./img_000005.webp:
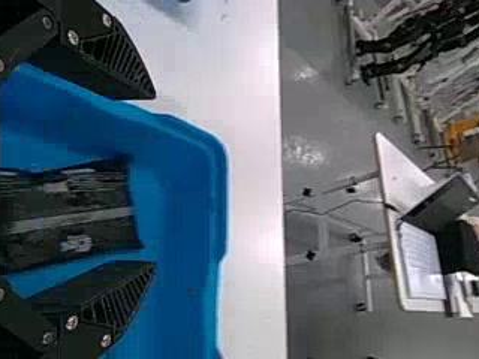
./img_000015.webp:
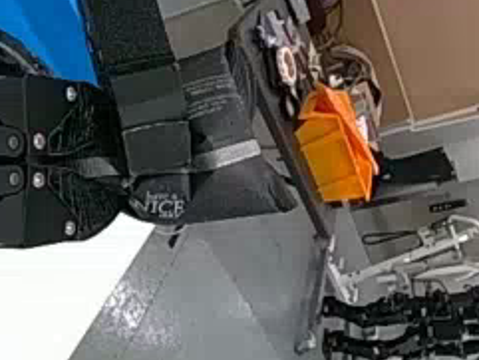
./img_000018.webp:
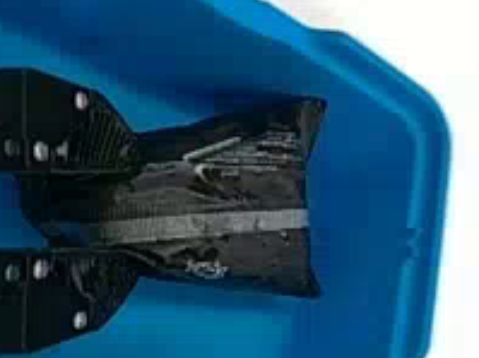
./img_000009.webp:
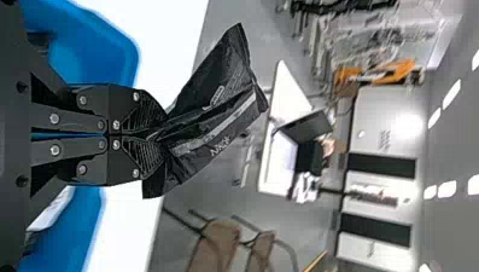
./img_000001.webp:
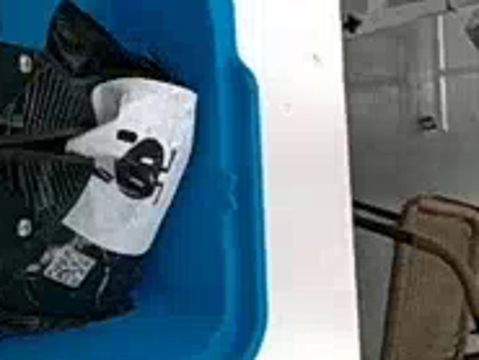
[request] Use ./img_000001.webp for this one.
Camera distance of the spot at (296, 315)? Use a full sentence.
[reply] Seen from the camera, the spot at (296, 315) lies at a depth of 0.36m.
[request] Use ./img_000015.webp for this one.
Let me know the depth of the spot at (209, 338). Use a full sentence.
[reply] The estimated depth of the spot at (209, 338) from the camera is 2.06m.
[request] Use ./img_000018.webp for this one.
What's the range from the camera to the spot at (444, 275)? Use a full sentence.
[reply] The camera is separated from the spot at (444, 275) by 0.33m.
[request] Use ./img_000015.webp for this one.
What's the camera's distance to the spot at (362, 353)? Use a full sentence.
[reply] From the lens, the spot at (362, 353) is about 3.05m away.
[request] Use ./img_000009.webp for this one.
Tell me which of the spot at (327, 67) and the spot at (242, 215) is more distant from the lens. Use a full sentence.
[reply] Out of the spot at (327, 67) and the spot at (242, 215), the one further from the camera is the spot at (327, 67).
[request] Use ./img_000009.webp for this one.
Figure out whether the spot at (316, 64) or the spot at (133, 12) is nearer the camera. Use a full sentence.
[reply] Between the spot at (133, 12) and the spot at (316, 64), the one more in the foreground is the spot at (133, 12).
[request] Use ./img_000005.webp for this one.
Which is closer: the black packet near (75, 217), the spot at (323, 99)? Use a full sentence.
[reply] The nearer to the camera, of the black packet near (75, 217) and the spot at (323, 99), is the black packet near (75, 217).
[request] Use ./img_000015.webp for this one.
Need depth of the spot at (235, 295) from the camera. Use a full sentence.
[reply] The spot at (235, 295) is at a depth of 2.33m.
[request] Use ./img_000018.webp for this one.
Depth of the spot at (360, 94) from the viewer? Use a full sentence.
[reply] From the lens, the spot at (360, 94) is about 0.23m away.
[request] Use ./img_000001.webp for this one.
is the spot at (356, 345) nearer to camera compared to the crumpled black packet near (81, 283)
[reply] No
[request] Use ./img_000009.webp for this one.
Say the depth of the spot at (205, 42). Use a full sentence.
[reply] Seen from the camera, the spot at (205, 42) lies at a depth of 1.90m.
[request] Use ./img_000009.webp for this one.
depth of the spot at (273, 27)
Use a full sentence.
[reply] The depth of the spot at (273, 27) is 2.85m.
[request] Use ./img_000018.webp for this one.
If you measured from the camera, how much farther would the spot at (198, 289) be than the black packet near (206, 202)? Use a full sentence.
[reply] The additional distance from the camera to the spot at (198, 289), beyond the black packet near (206, 202), is 0.05m.
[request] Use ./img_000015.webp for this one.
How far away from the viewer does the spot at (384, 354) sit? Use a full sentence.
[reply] The spot at (384, 354) appears at a camera distance of 2.99m.
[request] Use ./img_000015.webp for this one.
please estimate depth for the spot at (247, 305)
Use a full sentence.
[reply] The estimated depth of the spot at (247, 305) from the camera is 2.41m.
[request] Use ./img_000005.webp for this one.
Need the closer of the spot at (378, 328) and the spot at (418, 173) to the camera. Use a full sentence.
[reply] For the spot at (378, 328) versus the spot at (418, 173), closer to the camera is the spot at (418, 173).
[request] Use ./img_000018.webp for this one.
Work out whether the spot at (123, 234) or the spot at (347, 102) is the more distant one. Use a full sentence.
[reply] Given the spot at (123, 234) and the spot at (347, 102), the farther one from the lens is the spot at (347, 102).
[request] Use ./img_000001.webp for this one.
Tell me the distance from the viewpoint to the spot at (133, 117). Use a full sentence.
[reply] The spot at (133, 117) is at a depth of 0.19m.
